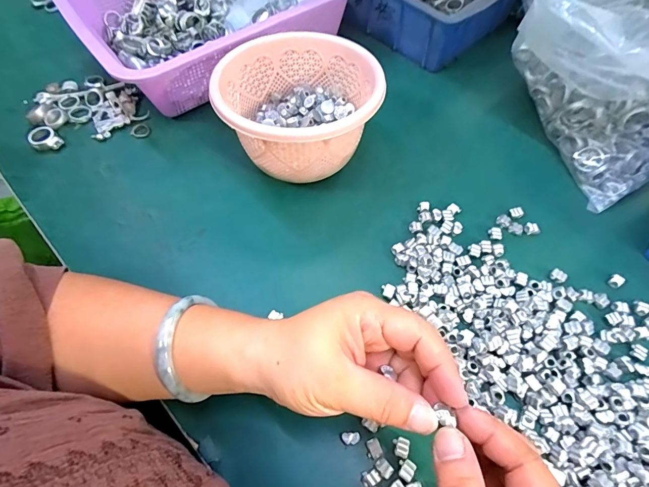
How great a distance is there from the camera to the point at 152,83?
1.193 feet

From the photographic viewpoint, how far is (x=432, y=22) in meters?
0.42

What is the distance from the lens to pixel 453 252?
0.34m

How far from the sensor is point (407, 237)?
356mm

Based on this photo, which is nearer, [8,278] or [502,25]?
[8,278]

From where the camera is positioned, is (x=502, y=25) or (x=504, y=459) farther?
(x=502, y=25)

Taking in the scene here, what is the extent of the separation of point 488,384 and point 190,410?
0.731 feet

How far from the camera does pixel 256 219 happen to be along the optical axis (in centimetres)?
37.1

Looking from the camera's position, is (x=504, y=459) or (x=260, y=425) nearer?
(x=504, y=459)

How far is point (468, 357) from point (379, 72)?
0.25 metres

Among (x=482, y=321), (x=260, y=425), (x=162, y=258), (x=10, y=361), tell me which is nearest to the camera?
(x=10, y=361)

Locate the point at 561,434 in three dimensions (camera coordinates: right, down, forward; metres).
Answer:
(0.166, 0.134, 0.269)

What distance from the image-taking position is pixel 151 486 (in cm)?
18.2

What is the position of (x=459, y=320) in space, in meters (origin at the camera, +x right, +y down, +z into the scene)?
(0.111, 0.063, 0.313)

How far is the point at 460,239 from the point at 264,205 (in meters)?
0.19

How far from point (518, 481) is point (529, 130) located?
0.38 meters

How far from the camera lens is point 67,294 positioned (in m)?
0.26

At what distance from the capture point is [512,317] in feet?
1.00

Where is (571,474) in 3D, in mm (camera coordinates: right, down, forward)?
(165, 154, 255)

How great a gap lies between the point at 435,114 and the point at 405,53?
0.10 m

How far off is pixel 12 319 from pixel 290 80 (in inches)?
12.50

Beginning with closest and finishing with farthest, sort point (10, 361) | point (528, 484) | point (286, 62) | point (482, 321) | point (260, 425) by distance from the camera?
point (528, 484), point (10, 361), point (260, 425), point (482, 321), point (286, 62)

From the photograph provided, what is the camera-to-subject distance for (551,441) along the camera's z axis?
268 mm
